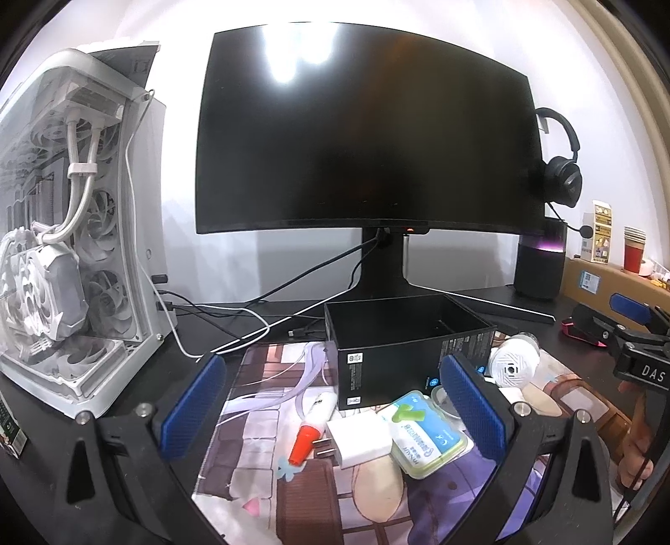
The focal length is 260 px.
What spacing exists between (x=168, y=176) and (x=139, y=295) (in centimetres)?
47.5

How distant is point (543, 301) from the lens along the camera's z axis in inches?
18.41

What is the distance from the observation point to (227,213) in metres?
0.325

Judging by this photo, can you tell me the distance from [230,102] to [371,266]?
1.304ft

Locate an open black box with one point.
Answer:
(402,336)

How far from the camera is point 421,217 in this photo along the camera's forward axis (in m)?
0.351

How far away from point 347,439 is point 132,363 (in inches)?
11.36

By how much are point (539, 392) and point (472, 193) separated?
0.303 meters

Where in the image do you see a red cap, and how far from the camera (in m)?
[310,432], 0.186 m

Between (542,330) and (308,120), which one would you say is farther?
(542,330)

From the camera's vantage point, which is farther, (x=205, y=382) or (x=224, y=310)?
(x=224, y=310)

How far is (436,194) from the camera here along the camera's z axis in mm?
344

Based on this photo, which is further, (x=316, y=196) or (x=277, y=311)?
(x=277, y=311)

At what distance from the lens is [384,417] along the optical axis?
0.647 feet

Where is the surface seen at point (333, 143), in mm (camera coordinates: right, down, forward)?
(1, -183, 314)

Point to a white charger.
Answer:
[356,442]

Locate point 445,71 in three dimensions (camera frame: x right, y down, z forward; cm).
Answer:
(18.6, -34.2, 29.0)

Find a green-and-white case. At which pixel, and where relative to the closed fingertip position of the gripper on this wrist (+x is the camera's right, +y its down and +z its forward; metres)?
(423, 436), offset (0.072, 0.091, 0.037)

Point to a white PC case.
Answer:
(71,235)

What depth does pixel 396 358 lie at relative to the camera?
0.224 meters

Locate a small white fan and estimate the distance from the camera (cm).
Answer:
(513,369), 21.6 cm

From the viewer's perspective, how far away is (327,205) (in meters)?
0.336

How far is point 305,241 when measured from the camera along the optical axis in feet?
2.233
